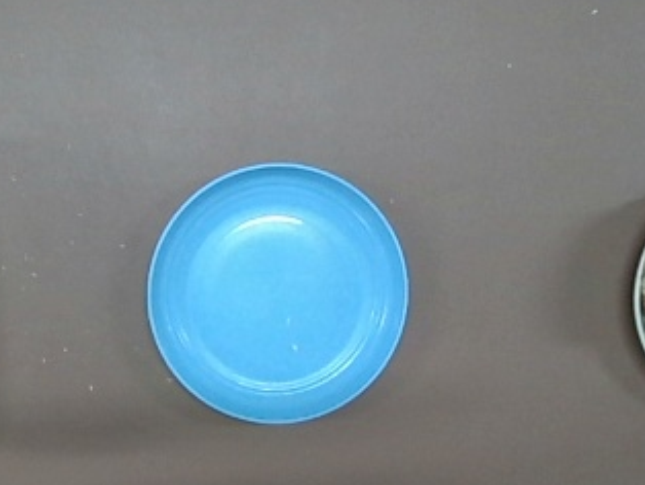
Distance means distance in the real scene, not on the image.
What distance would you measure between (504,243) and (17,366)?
399 mm

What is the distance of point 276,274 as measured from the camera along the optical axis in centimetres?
62.4

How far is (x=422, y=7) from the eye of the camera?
642mm

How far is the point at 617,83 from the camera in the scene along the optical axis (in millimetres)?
668

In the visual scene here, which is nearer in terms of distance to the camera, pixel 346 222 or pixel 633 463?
pixel 346 222

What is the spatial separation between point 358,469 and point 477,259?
194 millimetres

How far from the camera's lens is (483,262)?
2.153 feet

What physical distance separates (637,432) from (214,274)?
0.373 metres

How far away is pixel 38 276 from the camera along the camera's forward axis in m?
0.602

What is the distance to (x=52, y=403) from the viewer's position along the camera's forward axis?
1.989 ft

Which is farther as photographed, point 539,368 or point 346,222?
point 539,368

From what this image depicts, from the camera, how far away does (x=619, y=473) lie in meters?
0.680

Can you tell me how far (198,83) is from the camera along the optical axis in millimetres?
617

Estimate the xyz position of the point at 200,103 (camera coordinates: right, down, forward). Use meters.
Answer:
(-0.095, -0.105, 0.618)

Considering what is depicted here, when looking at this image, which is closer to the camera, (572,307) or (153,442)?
(153,442)

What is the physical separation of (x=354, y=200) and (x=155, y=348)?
0.631 feet

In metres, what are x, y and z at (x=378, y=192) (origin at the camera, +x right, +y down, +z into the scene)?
(0.042, -0.037, 0.642)

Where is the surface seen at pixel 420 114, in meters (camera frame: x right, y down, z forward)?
(0.072, -0.097, 0.645)

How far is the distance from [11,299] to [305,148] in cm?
25.7

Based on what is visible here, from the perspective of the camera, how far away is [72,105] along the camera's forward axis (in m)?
0.603

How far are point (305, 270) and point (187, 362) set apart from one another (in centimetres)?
11.6
